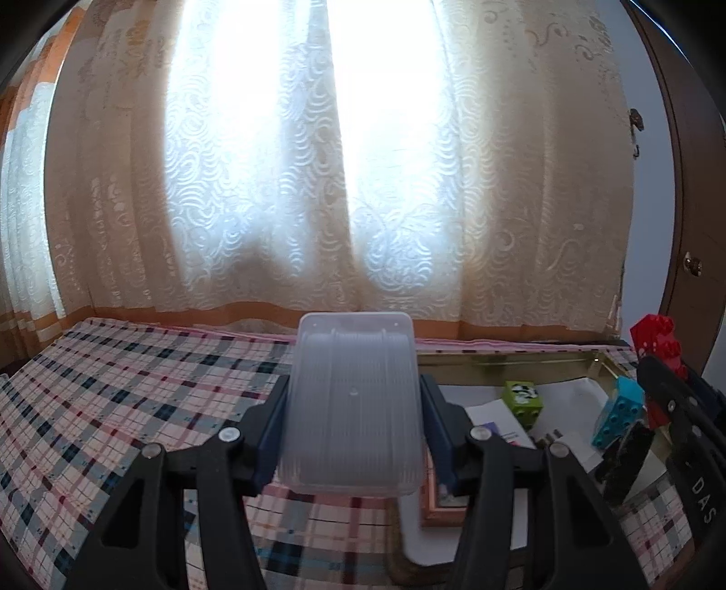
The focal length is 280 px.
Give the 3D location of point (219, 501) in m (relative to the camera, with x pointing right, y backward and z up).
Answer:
(-0.032, -0.048, -0.045)

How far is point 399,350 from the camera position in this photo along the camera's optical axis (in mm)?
115

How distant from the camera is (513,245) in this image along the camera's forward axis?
0.319 metres

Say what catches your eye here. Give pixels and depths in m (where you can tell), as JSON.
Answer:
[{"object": "green block", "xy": [523, 397], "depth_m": 0.213}, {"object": "checked tablecloth", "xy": [113, 400]}, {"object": "translucent plastic container", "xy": [349, 403], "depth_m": 0.099}, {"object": "turquoise brick", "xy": [619, 410]}]

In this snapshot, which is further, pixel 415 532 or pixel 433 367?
pixel 433 367

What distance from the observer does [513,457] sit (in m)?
0.066

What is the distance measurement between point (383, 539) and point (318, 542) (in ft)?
0.140

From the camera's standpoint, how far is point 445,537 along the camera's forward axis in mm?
129

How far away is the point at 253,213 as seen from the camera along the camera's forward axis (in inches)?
14.28

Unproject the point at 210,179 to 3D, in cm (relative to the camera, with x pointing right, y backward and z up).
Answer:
(-20.2, -31.9, 18.3)

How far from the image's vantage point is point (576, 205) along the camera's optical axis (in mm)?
272

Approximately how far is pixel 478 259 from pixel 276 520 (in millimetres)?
363

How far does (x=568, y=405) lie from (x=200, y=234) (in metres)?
0.518

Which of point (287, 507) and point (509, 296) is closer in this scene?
point (287, 507)

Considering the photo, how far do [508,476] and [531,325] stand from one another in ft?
1.282

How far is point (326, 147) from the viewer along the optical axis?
27.7 cm

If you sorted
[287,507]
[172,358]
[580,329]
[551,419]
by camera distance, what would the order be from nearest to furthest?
[287,507], [551,419], [172,358], [580,329]

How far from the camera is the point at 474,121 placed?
27.7 centimetres
